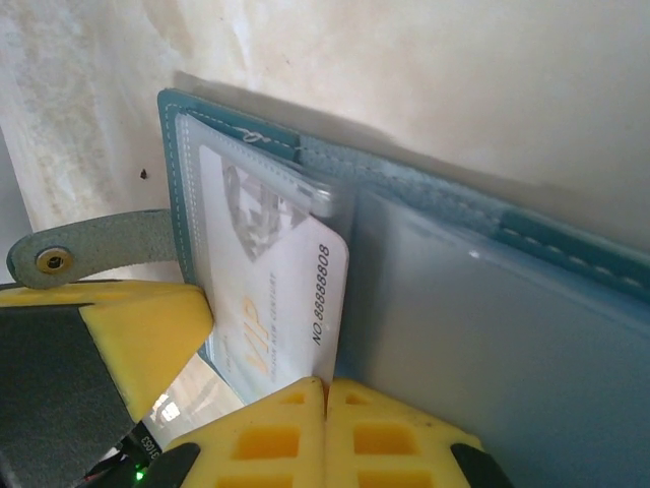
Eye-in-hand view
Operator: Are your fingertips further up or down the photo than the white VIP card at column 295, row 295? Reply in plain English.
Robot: The fingertips are further down in the photo.
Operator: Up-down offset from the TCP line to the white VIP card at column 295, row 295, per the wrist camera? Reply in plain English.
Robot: I'd say 2.5 centimetres up.
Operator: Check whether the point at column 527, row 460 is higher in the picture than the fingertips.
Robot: No.
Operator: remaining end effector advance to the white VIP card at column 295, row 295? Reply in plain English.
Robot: The white VIP card at column 295, row 295 is 0.6 centimetres ahead.
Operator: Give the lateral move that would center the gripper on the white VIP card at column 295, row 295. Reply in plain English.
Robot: 0.7 centimetres left to line up with the white VIP card at column 295, row 295.
